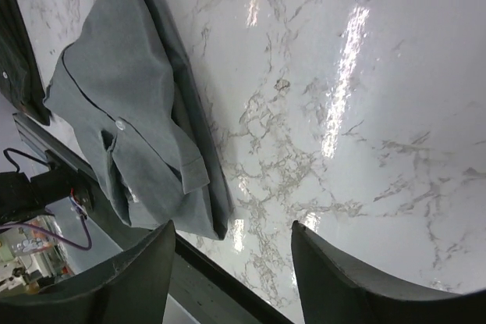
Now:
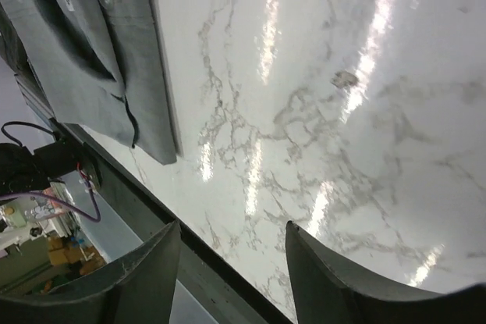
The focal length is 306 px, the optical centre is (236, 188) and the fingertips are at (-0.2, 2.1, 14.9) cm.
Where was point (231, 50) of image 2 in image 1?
[206, 72]
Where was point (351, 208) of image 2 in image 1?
[298, 181]
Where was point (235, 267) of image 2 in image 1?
[216, 261]
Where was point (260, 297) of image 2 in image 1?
[240, 286]
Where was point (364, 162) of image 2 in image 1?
[302, 142]
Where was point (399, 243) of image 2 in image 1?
[333, 202]
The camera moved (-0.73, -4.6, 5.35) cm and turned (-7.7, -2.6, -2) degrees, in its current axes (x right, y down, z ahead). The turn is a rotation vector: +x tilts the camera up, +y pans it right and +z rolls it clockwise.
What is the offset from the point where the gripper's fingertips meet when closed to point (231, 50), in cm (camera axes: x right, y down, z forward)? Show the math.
In image 1: (206, 72)
Lens distortion: small
Corrected for the turn = (206, 72) rotated by (7.7, 2.6, 2) degrees = (224, 22)
Parallax in y = 22 − 50 = -28 px
Pixels from centre = 22 − 188 = -166 px
Depth = (focal length × move down − pixels from centre × move ahead) / parallax = (306 × (-4.6) − (-166) × 5.35) / (-28) = (-1407.6 − (-888.1)) / (-28) = -519.5 / (-28) = 18.6 cm
Right of the camera = (x − centre x) × depth / focal length = (231 − 236) × 18.6 / 306 = -0.3 cm
Down from the camera = (y − centre y) × depth / focal length = (50 − 188) × 18.6 / 306 = -8.4 cm
From the fingertips = (right, down, depth) − fingertips = (-0.3, -8.4, 18.6) − (-0.2, 2.1, 14.9) = (-0.1, -10.5, 3.7) cm
Between the fingers? no
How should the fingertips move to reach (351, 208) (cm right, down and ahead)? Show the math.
In image 1: (298, 181)
Lens distortion: small
Corrected for the turn = (298, 181) rotated by (7.7, 2.6, 2) degrees = (314, 142)
Parallax in y = 142 − 208 = -66 px
Pixels from centre = 142 − 188 = -46 px
Depth = (focal length × move down − pixels from centre × move ahead) / parallax = (306 × (-4.6) − (-46) × 5.35) / (-66) = (-1407.6 − (-246.1)) / (-66) = -1161.5 / (-66) = 17.6 cm
Right of the camera = (x − centre x) × depth / focal length = (351 − 236) × 17.6 / 306 = 6.6 cm
Down from the camera = (y − centre y) × depth / focal length = (208 − 188) × 17.6 / 306 = 1.2 cm
From the fingertips = (right, down, depth) − fingertips = (6.6, 1.2, 17.6) − (-0.2, 2.1, 14.9) = (6.8, -0.9, 2.7) cm
Between the fingers? no
